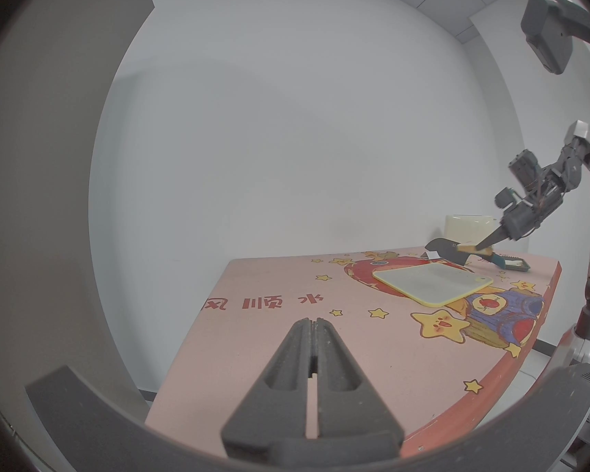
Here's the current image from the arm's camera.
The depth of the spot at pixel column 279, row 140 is 60.5 centimeters.
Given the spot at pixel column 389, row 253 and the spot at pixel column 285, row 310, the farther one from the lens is the spot at pixel column 389, row 253.
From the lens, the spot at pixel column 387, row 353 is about 15.8 centimeters away.
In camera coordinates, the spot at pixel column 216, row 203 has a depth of 59.0 centimeters.
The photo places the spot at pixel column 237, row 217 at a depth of 60.7 centimeters.
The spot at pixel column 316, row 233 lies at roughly 66.2 centimeters from the camera.
